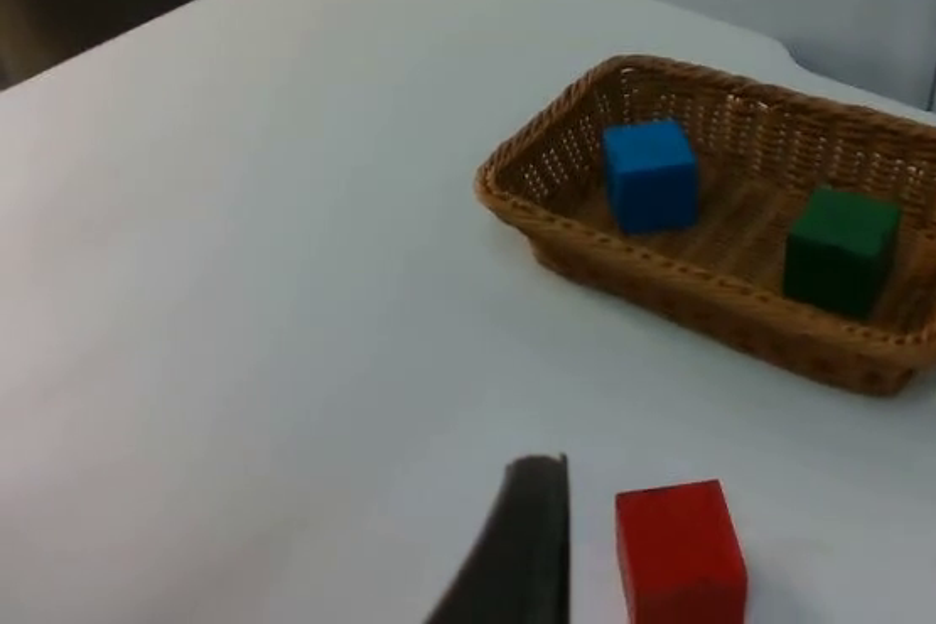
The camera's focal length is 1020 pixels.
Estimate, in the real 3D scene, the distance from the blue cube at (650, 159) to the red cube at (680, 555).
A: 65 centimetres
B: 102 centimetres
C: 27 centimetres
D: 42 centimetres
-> C: 27 centimetres
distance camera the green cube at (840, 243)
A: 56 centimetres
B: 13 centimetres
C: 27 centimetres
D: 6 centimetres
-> A: 56 centimetres
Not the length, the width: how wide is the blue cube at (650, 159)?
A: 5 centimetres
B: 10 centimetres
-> A: 5 centimetres
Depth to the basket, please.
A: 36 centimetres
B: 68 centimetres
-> B: 68 centimetres
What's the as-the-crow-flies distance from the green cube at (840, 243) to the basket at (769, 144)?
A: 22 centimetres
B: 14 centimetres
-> B: 14 centimetres
